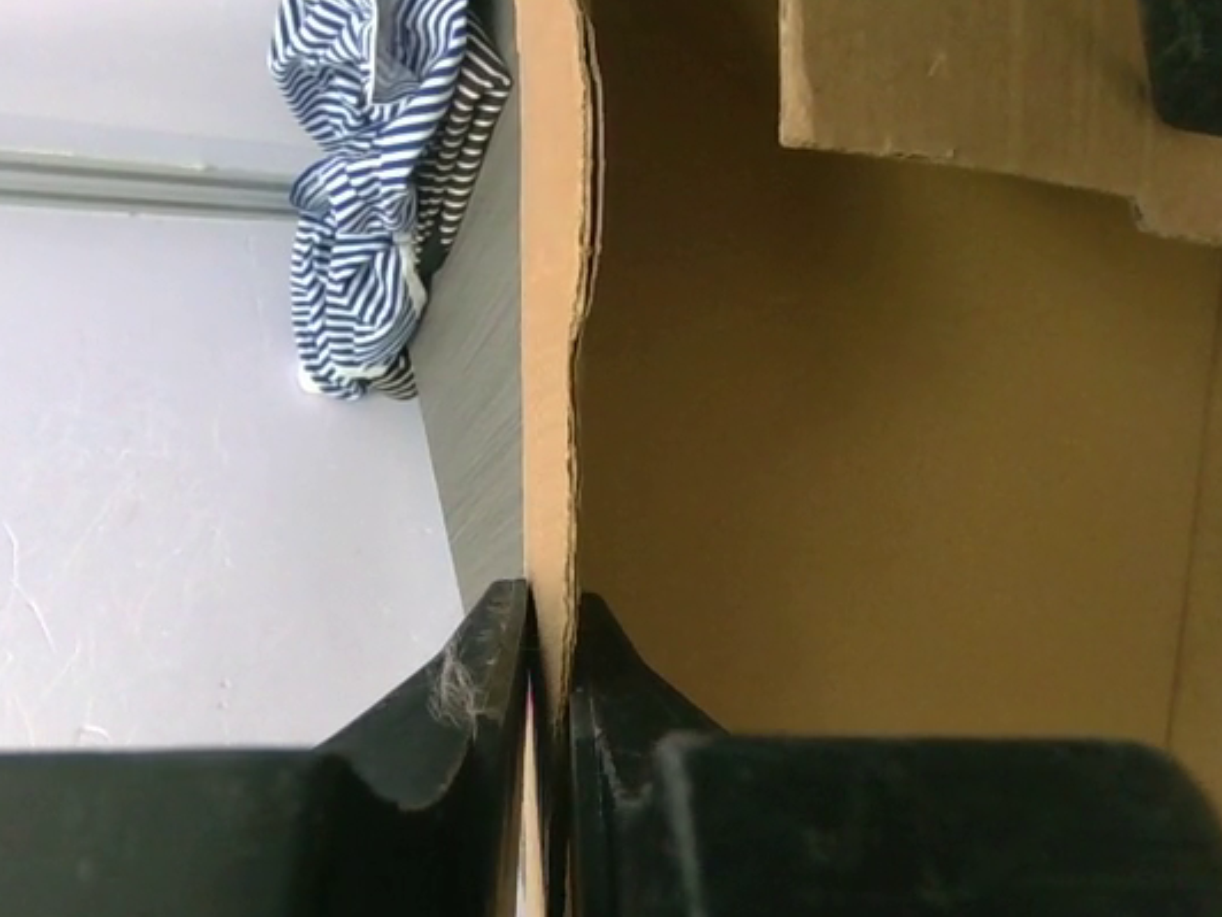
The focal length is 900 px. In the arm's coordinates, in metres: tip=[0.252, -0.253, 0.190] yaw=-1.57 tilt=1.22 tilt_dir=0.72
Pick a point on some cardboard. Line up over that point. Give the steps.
Cardboard: pixel (903, 449)
Going straight down, the gripper lands at: (691, 579)
Gap right in the picture: about 0.009 m
Gap up in the picture: about 0.024 m
Picture right, in the arm's axes = (cos(yaw), sin(yaw)) = (cos(-1.57), sin(-1.57)) = (0.001, -1.000)
Picture up, in the arm's axes = (-sin(yaw), cos(yaw)) = (1.000, 0.001)
Move = gap right * picture right + gap up * picture up = 0.009 * (0.001, -1.000) + 0.024 * (1.000, 0.001) = (0.024, -0.009) m
Target = tip + move = (0.252, -0.253) + (0.024, -0.009) = (0.276, -0.262) m
Distance to move = sqrt(0.024^2 + (-0.009)^2) = 0.026 m
Already lined up (within 0.02 m)? 0.026 >= 0.02, so no
